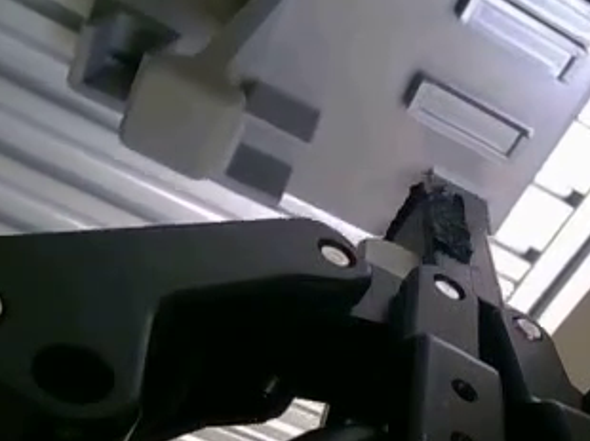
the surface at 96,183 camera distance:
0.406 metres.
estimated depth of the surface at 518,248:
0.392 metres.
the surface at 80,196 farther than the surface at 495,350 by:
0.297 metres.
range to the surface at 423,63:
0.341 metres.
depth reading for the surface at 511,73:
0.336 metres.
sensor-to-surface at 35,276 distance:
0.082 metres.
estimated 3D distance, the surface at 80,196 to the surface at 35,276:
0.340 metres.
